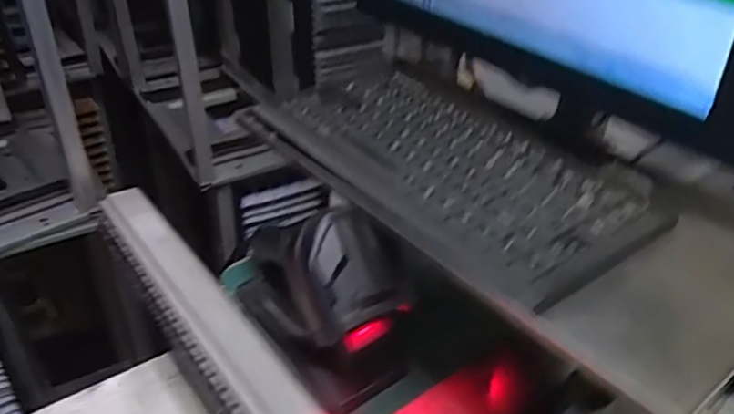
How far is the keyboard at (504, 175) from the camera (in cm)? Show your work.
Opposite edges: (284, 106), (675, 221)
Actual size ≈ 30.2 cm
Apparent size = √((675 - 284)² + (221 - 106)²) = 408 px
Focal length ≈ 630 px
Depth = focal length × actual size / apparent size = 630 × 30.2 / 408 = 46.6 cm
